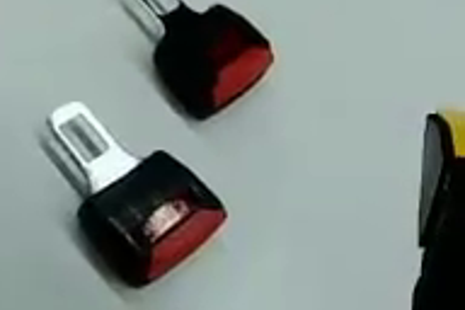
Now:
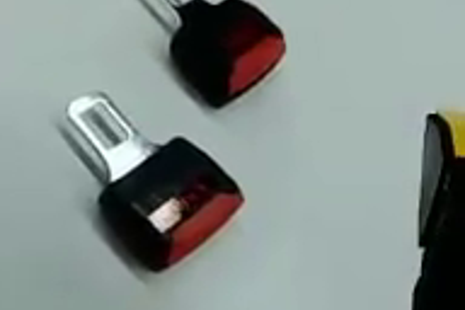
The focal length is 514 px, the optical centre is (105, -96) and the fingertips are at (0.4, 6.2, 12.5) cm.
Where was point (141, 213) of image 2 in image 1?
[120, 228]
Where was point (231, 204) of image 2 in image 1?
[213, 220]
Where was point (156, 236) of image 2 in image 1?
[134, 252]
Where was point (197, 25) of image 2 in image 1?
[181, 34]
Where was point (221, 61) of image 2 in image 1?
[205, 72]
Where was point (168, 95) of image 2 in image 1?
[150, 106]
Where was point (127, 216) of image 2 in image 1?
[106, 231]
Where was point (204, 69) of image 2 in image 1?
[188, 80]
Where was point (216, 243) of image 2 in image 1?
[198, 259]
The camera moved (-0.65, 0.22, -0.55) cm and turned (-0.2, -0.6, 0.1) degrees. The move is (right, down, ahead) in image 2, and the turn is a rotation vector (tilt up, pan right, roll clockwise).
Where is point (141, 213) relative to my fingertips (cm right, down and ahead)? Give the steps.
In image 1: (120, 228)
Lens distortion: too large to triangulate
Depth: about 18.4 cm
Right of the camera: about 1.5 cm
Down from the camera: about 12.7 cm
From the fingertips = (right, down, depth) - fingertips = (1.5, 12.7, 18.4) - (0.4, 6.2, 12.5) = (1.1, 6.5, 5.9) cm
If I closed now, would that point be between the fingertips? no
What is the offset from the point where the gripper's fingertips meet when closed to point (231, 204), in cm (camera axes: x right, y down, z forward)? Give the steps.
In image 1: (213, 220)
Lens distortion: too large to triangulate
Depth: about 19.1 cm
Right of the camera: about 5.5 cm
Down from the camera: about 13.0 cm
From the fingertips = (right, down, depth) - fingertips = (5.5, 13.0, 19.1) - (0.4, 6.2, 12.5) = (5.1, 6.8, 6.6) cm
If I closed now, would that point be between the fingertips? no
